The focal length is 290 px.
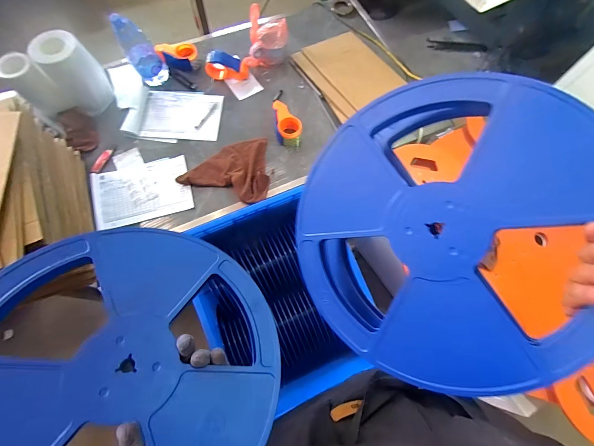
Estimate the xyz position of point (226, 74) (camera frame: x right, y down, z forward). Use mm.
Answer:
(-261, -553, 1083)

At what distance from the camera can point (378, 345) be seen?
0.327m

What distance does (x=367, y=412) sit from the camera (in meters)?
0.404

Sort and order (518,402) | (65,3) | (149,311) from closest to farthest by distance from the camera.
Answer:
(149,311), (518,402), (65,3)

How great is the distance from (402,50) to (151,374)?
217.9cm

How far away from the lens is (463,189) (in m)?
0.296

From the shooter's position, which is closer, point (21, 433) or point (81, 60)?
point (21, 433)

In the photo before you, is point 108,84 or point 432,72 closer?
point 108,84

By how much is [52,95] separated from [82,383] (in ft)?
3.403

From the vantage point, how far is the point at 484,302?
0.921 feet

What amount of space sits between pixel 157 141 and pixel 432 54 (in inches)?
70.25

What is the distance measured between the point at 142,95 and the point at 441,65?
1.774 m

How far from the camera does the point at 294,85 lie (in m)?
1.124

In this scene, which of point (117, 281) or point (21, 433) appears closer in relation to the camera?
point (117, 281)

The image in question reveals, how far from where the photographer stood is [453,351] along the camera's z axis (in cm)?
29.9

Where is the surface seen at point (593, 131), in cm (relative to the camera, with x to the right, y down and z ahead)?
(26.2, -8.0, 25.7)

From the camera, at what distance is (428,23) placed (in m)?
1.833

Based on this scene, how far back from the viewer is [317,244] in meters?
0.366

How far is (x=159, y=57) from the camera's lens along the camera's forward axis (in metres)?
1.067

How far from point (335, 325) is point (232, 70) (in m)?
1.041

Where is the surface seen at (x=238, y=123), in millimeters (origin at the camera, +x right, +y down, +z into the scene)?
(-213, -361, 1059)

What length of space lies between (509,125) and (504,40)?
1939 millimetres

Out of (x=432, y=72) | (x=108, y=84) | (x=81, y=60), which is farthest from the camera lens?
(x=432, y=72)
